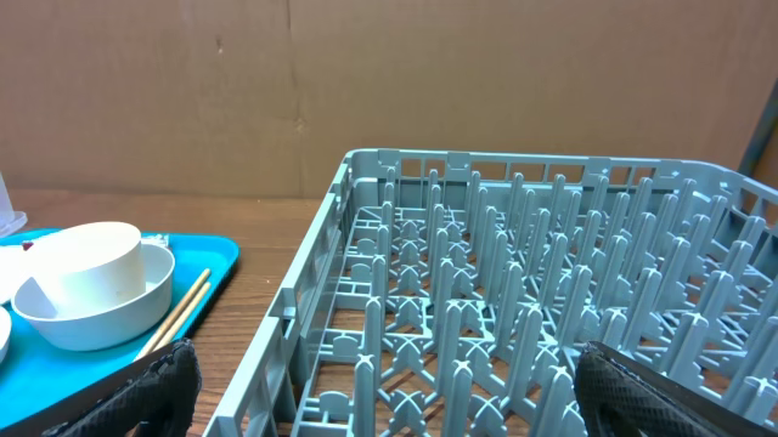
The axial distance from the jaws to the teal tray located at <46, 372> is 15.9 cm.
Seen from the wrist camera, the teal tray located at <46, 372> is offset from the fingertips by 27.2 cm to the left.
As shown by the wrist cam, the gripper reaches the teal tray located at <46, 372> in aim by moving down.
